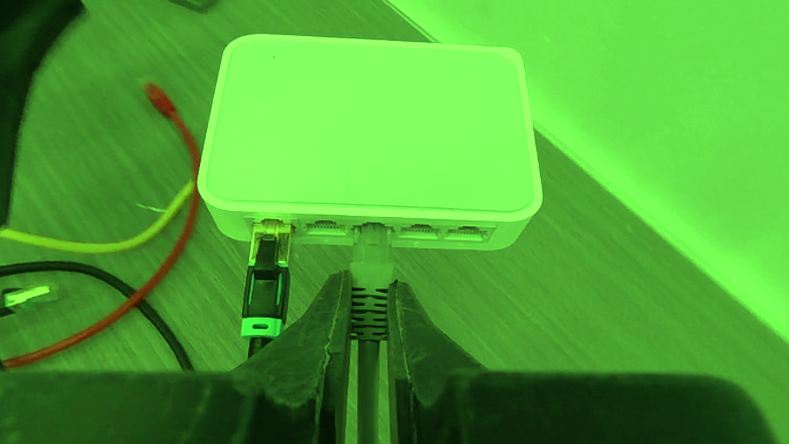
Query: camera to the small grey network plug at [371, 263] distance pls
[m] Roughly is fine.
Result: Approximately 0.15 meters.
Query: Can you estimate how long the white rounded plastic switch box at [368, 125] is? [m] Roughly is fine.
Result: Approximately 0.10 meters.
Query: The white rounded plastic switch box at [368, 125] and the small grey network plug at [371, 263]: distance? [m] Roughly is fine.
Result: Approximately 0.04 meters.
